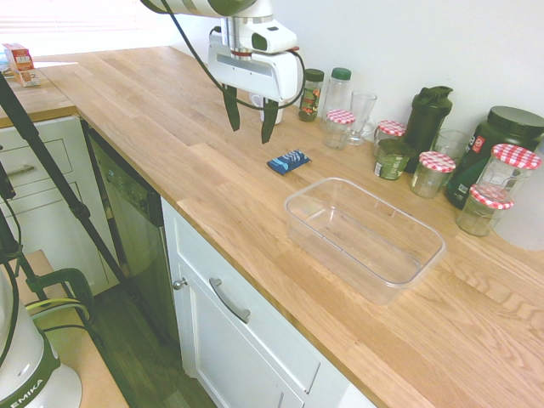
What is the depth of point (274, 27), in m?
0.533
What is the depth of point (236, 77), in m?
0.607
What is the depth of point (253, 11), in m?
0.509
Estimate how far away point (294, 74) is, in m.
0.547
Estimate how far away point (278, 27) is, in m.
0.537
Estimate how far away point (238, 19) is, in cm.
51.7
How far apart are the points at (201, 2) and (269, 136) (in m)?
0.262
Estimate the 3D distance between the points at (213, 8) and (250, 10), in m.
0.086
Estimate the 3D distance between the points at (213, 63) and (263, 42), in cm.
15.4
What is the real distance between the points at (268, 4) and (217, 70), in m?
0.162
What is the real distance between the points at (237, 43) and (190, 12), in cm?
8.9
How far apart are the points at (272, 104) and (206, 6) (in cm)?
19.2
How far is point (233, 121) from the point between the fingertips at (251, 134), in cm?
4.6
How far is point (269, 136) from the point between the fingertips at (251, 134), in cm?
5.1
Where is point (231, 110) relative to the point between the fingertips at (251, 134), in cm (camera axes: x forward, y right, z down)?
-0.9, -3.9, -4.6
